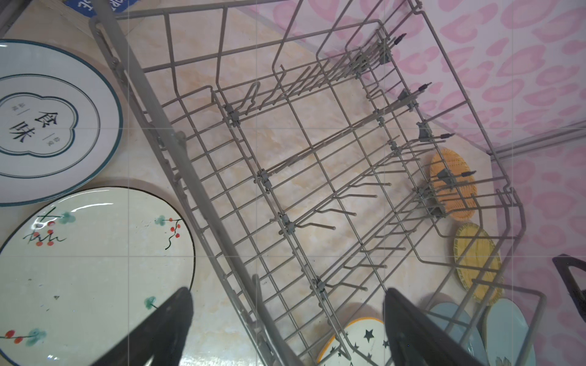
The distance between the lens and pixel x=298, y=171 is 0.38 meters.
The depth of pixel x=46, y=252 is 0.24 meters.
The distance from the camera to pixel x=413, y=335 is 0.07 meters.
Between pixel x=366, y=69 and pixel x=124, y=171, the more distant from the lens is pixel x=366, y=69.
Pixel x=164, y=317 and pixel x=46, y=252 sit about 0.30 meters from each other.
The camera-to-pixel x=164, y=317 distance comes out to 0.08 meters.
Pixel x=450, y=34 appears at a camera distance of 0.42 meters.
